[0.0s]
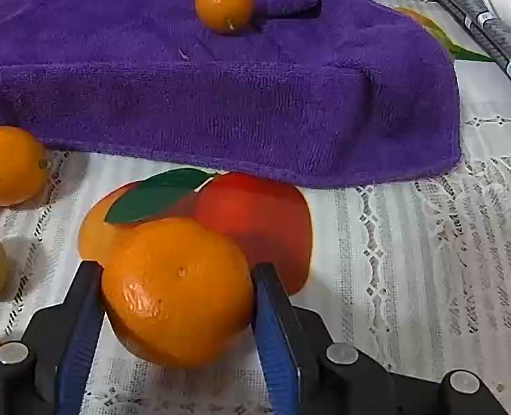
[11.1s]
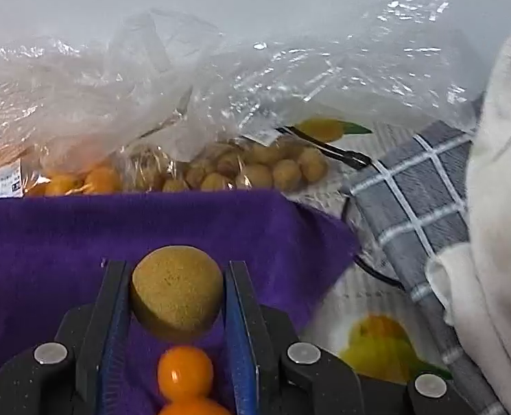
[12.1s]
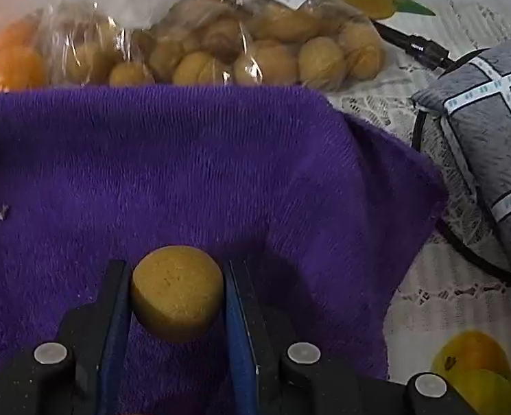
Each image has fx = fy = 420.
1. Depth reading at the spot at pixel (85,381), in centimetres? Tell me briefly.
6.9 cm or so.
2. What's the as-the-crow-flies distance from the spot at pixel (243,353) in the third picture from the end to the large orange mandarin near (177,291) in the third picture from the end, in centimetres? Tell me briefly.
Estimated: 4.0 cm.
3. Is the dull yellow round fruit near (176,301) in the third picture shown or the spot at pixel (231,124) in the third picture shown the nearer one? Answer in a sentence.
The dull yellow round fruit near (176,301) in the third picture shown is in front.
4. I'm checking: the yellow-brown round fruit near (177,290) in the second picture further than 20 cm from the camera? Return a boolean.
false
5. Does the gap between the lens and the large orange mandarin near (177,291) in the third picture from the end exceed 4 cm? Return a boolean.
true
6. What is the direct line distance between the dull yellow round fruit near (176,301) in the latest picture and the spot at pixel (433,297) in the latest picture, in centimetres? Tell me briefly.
About 10.0 cm, straight-line.
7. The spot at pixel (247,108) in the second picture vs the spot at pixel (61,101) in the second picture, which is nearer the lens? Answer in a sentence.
The spot at pixel (247,108) in the second picture is closer to the camera.
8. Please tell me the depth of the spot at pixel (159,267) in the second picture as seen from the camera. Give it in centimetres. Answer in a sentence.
It's roughly 11.2 cm from the lens.
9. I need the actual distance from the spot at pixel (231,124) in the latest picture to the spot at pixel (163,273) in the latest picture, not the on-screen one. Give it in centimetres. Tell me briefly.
Roughly 6.0 cm in a straight line.
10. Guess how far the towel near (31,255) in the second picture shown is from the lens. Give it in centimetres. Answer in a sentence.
It's 29.0 cm away.
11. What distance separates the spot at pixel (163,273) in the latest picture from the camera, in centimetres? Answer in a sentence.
The spot at pixel (163,273) in the latest picture sits about 10.8 cm away.
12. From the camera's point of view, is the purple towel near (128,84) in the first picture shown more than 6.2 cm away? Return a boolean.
true
